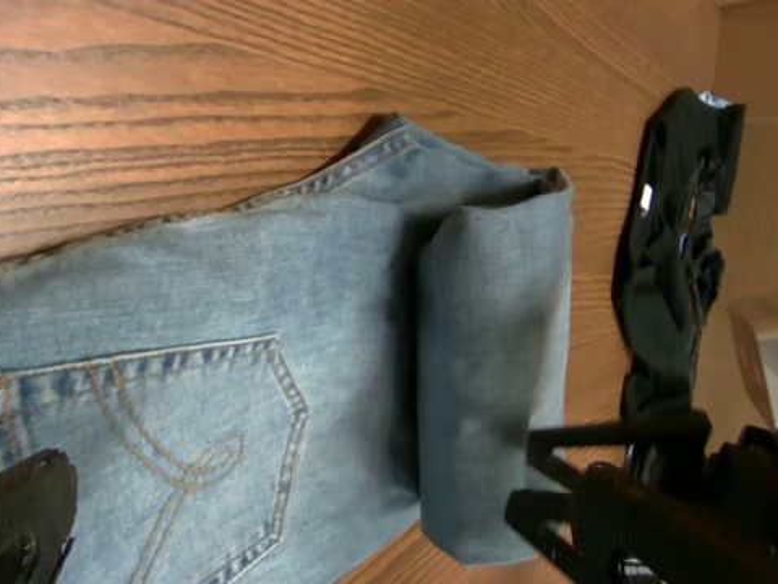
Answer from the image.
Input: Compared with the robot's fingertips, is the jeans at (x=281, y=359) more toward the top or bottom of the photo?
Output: The jeans at (x=281, y=359) is closer to the top edge than the robot's fingertips.
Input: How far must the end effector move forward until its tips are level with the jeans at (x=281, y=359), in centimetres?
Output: Measured along the approach axis, the fingertips are short of the jeans at (x=281, y=359) by 13.6 cm.
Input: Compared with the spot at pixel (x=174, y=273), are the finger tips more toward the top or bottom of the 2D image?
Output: The finger tips are closer to the bottom edge than the spot at pixel (x=174, y=273).
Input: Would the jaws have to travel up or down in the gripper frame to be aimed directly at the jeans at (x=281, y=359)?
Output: In the gripper's own frame, pointing straight at the jeans at (x=281, y=359) requires the gripper to move down.
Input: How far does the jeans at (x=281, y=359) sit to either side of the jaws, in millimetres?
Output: Seen from the wrist camera, the jeans at (x=281, y=359) is offset from the fingertips by 21 mm to the left.
